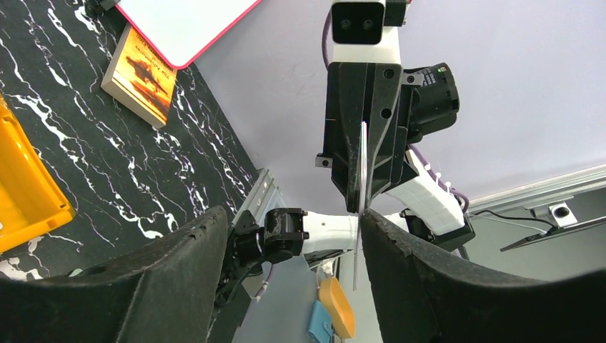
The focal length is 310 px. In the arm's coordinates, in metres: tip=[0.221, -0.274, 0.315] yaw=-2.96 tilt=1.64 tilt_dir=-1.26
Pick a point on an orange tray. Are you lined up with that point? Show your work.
Orange tray: pixel (36, 210)
Going straight down, the gripper lands: left of the image
Error right in the image ≈ -0.017 m (measured parallel to the ground, though from here the point appears right of the landing spot)
Error up in the image ≈ 0.099 m
Image right, in the arm's axes = (cos(yaw), sin(yaw)) = (cos(-2.96), sin(-2.96)) = (-0.984, -0.181)
Image up, in the arm's axes = (-sin(yaw), cos(yaw)) = (0.181, -0.984)
Move = error right · image right + error up · image up = -0.017 · (-0.984, -0.181) + 0.099 · (0.181, -0.984) = (0.035, -0.094) m
New position = tip + move = (0.221, -0.274) + (0.035, -0.094) = (0.256, -0.368) m
Distance to move = √(0.035² + (-0.094)²) = 0.100 m
Lined up (within 0.02 m)? 0.100 ≥ 0.02, so no
